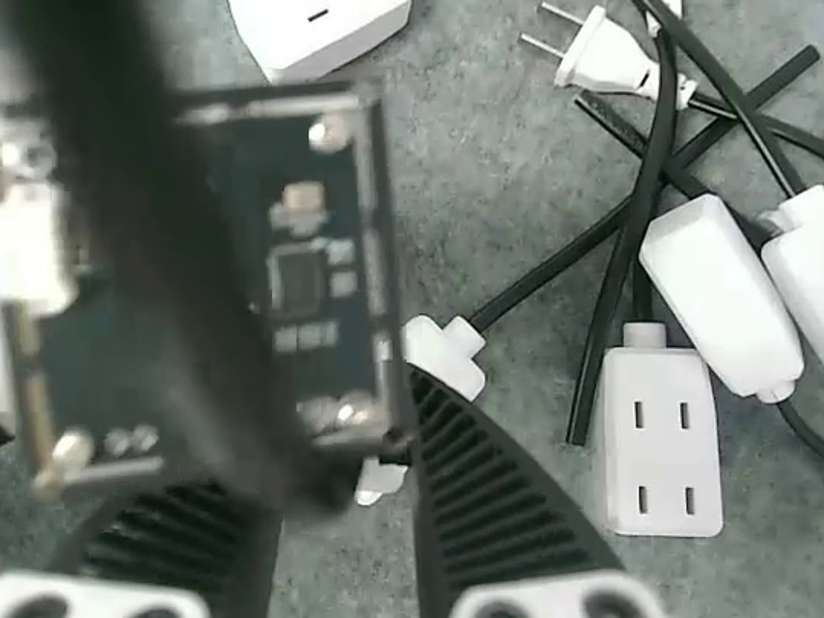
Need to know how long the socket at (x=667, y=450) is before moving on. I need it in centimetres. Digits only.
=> 5.6
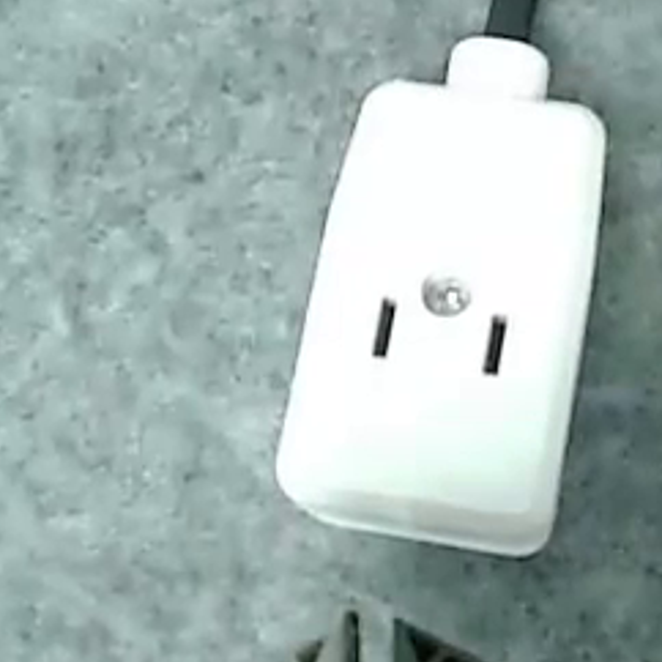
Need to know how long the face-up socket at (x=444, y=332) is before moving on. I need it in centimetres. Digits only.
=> 5.8
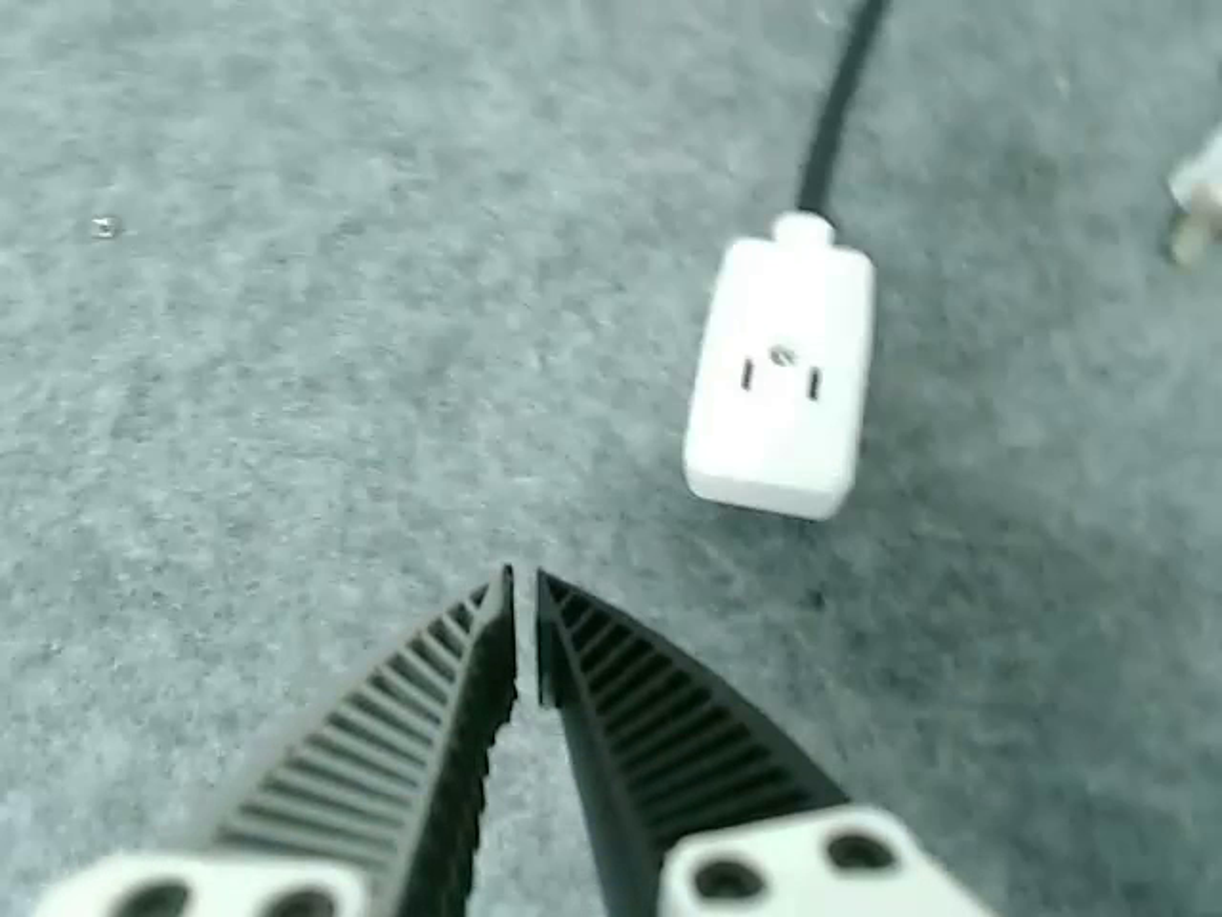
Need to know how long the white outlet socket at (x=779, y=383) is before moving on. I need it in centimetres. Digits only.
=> 5.8
